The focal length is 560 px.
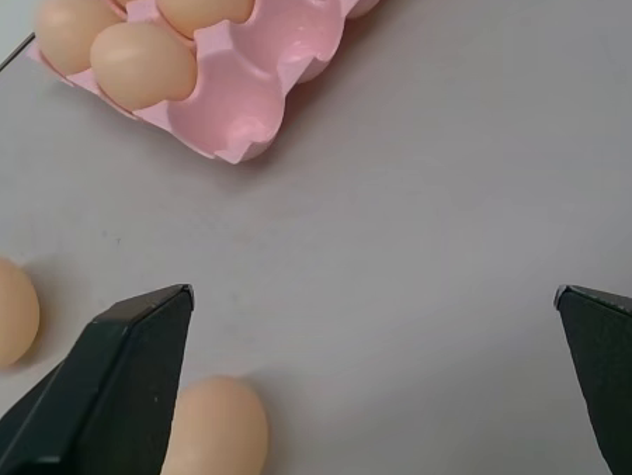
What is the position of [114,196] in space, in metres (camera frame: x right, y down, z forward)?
(-0.091, -0.019, 0.252)

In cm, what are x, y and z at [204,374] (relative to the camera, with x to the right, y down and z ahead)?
(-4.1, 5.0, 20.1)

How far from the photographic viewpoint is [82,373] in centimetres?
6.6

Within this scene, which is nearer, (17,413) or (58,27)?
(17,413)

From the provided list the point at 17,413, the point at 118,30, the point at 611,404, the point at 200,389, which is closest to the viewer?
the point at 17,413

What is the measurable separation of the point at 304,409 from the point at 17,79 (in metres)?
0.24

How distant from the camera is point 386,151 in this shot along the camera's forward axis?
23.5 centimetres

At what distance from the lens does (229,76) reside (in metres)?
0.24

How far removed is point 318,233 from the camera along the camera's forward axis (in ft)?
0.73

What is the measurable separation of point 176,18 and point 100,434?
0.730 ft

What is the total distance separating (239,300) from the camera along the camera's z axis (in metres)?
0.21

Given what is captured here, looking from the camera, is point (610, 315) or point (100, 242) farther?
point (100, 242)

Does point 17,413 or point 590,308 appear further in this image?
point 590,308

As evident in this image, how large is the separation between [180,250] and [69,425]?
174 millimetres

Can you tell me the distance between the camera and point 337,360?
0.19 m

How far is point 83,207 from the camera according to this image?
0.828ft

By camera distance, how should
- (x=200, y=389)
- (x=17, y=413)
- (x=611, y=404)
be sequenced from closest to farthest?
1. (x=17, y=413)
2. (x=611, y=404)
3. (x=200, y=389)

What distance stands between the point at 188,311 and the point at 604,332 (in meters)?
0.07

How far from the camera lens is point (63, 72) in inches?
10.15

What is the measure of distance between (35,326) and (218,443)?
0.10 metres

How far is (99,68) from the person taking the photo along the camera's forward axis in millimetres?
234

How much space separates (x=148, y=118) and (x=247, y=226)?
0.06 m

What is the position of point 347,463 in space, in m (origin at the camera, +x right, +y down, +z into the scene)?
(0.010, 0.073, 0.175)
